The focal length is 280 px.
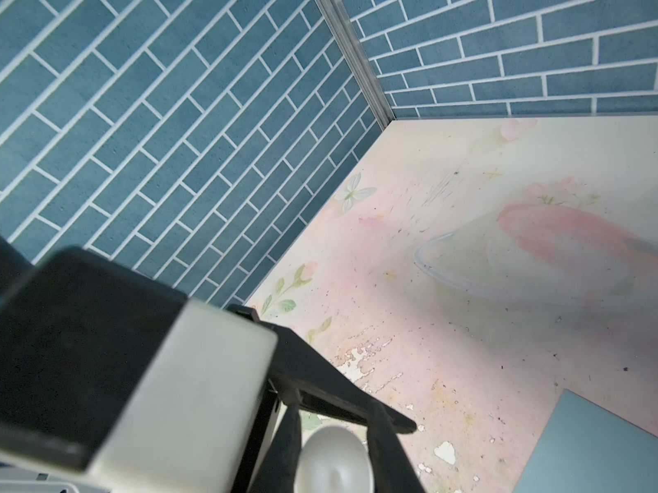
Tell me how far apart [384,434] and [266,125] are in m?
0.64

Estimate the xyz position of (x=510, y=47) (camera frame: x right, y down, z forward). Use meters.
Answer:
(0.280, -0.287, 0.439)

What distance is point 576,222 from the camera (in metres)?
0.33

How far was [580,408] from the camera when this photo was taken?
0.24 metres

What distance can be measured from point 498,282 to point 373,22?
0.54 m

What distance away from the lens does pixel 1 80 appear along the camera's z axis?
0.41m

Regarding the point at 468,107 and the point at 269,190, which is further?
the point at 269,190

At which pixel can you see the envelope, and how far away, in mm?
(613, 448), 219 mm

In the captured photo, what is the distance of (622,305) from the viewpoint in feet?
0.87

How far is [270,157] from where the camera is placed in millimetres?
650

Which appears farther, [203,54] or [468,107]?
[468,107]

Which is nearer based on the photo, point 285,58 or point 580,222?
point 580,222

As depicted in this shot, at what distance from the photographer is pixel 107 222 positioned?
0.52 m

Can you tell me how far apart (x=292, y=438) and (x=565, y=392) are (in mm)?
307

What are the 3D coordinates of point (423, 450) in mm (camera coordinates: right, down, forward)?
(103, 208, 293)

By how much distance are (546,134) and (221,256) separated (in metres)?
0.66

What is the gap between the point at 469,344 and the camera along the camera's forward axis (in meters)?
0.33

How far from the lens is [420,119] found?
25.55 inches
